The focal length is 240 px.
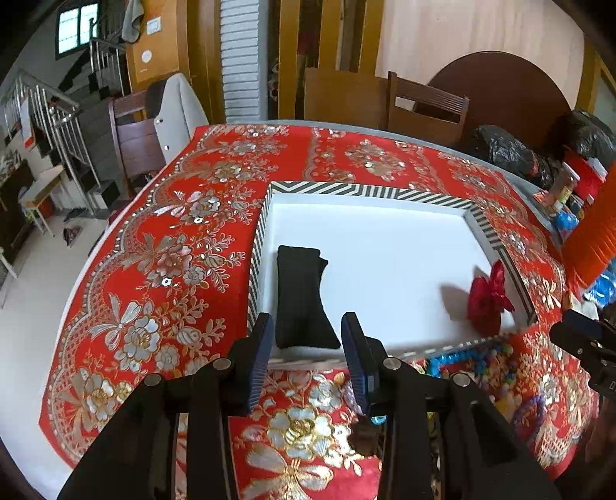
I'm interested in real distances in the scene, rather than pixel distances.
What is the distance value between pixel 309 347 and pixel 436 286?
0.540ft

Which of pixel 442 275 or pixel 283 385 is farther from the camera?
pixel 442 275

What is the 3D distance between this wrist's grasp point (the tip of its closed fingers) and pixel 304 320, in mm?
54

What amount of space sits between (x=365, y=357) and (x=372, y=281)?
17.3cm

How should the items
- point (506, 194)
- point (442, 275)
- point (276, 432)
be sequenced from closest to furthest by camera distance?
1. point (276, 432)
2. point (442, 275)
3. point (506, 194)

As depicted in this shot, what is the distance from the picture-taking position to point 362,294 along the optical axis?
23.7cm

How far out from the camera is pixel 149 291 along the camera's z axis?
224 mm

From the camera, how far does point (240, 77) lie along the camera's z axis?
0.82 m

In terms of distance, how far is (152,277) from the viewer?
23.6 cm

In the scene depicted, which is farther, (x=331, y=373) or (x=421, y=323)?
(x=421, y=323)

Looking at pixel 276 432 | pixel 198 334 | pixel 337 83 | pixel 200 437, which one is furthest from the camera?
pixel 337 83

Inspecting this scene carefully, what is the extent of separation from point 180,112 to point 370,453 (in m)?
1.02

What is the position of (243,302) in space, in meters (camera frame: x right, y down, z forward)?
(-0.064, 0.044, 0.226)

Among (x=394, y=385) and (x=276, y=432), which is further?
(x=276, y=432)

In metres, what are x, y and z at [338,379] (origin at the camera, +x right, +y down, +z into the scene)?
(0.026, 0.104, 0.183)

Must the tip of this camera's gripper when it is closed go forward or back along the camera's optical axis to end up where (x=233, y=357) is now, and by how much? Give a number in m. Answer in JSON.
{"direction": "back", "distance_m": 0.049}

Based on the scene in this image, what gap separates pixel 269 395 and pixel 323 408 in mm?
46

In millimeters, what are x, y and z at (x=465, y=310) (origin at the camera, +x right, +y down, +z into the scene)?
(182, 61, 226)

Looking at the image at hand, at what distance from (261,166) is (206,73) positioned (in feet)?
2.86

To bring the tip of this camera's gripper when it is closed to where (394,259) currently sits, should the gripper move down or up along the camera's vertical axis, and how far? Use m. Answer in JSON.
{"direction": "up", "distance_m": 0.033}

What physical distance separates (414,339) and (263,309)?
150mm

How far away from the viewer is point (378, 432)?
0.14m

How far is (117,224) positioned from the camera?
0.29m

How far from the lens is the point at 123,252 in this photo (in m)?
0.26

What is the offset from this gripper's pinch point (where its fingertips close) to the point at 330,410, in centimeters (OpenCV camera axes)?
(1.9, 9.0, 3.5)

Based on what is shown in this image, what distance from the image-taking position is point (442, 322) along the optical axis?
218 millimetres

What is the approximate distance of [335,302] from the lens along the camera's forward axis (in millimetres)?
230
